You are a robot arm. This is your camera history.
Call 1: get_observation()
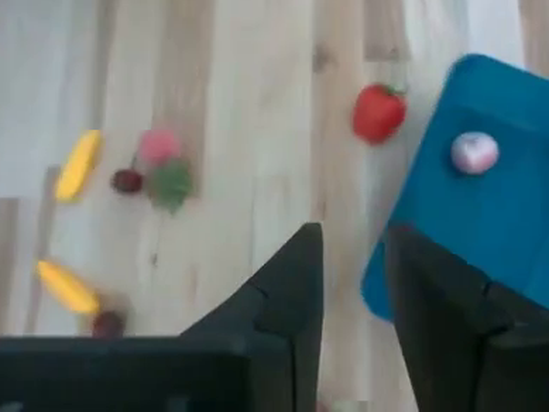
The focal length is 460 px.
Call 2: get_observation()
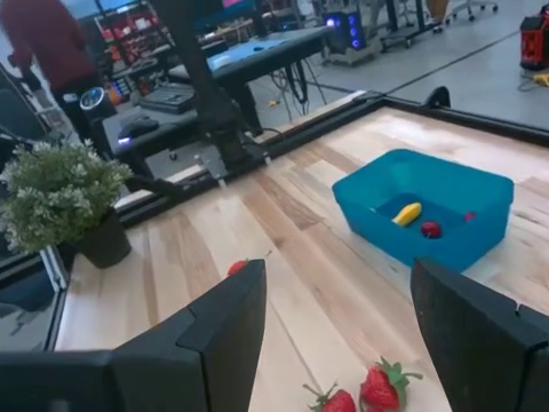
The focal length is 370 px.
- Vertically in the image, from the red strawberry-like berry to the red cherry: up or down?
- Up.
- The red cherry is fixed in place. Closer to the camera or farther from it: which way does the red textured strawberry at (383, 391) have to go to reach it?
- Farther.
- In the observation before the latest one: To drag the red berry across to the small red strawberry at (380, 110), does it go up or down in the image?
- Up.
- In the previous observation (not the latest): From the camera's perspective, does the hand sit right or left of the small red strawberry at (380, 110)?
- Left.
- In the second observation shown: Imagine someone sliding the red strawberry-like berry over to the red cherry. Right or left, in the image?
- Right.
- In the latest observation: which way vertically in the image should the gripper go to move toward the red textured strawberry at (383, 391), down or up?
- Down.
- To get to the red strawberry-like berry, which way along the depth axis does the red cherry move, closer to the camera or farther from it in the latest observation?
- Closer.
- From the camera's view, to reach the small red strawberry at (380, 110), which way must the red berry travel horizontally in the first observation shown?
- Right.
